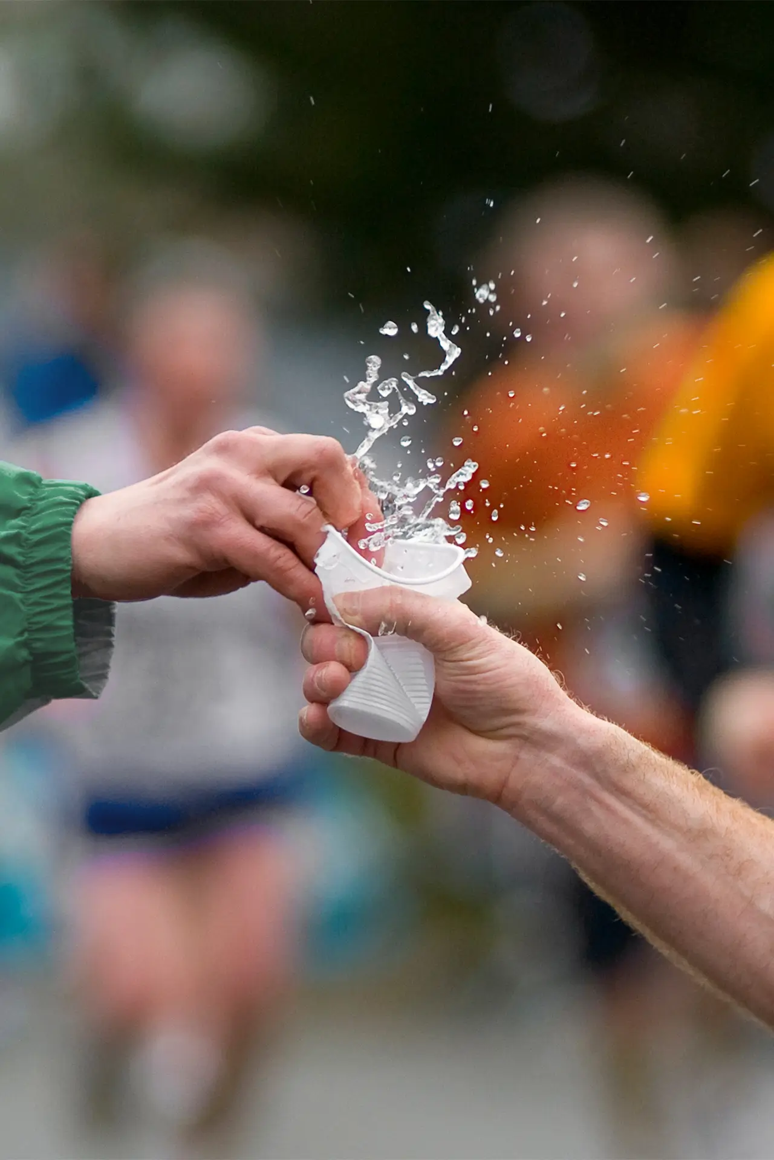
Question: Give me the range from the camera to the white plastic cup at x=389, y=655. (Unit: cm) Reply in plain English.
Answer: The range from the camera to the white plastic cup at x=389, y=655 is 61.2cm.

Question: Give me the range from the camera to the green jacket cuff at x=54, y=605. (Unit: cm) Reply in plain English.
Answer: The range from the camera to the green jacket cuff at x=54, y=605 is 64.3cm.

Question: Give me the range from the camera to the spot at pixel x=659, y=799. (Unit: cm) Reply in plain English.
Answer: The range from the camera to the spot at pixel x=659, y=799 is 61.8cm.

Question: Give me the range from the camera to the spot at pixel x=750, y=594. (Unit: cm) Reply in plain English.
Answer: The range from the camera to the spot at pixel x=750, y=594 is 89.4cm.

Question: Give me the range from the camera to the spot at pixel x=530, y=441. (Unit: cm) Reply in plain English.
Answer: The range from the camera to the spot at pixel x=530, y=441 is 89.2cm.

